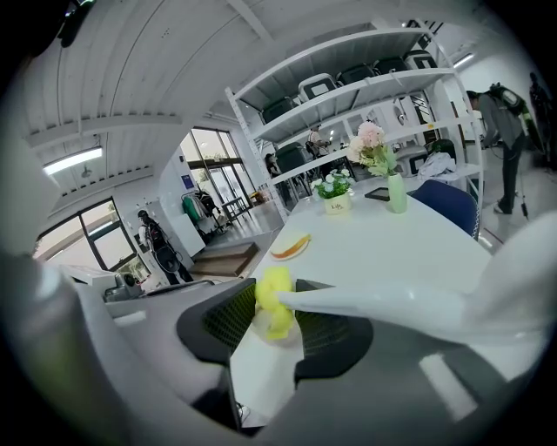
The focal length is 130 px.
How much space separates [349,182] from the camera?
1.611 feet

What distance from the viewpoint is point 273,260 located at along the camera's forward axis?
1.417 feet

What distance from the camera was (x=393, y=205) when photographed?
1.131 ft

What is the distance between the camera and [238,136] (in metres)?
5.695

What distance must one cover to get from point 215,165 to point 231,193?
1280 millimetres

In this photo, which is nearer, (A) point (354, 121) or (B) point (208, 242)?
(B) point (208, 242)

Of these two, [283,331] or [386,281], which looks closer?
[283,331]

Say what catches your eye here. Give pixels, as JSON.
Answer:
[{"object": "pale handle", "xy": [373, 300]}]

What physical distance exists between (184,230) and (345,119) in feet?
21.855

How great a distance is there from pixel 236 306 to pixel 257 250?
2.280 meters

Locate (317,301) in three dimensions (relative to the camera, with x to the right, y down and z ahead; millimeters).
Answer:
(21, 45, 62)

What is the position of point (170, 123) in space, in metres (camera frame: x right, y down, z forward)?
(-1.795, -1.581, 1.522)

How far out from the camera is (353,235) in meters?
0.364

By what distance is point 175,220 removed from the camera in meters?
2.672

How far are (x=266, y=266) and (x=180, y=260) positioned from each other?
10.408 feet

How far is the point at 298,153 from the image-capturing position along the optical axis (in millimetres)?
1076

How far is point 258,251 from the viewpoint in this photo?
2283 mm
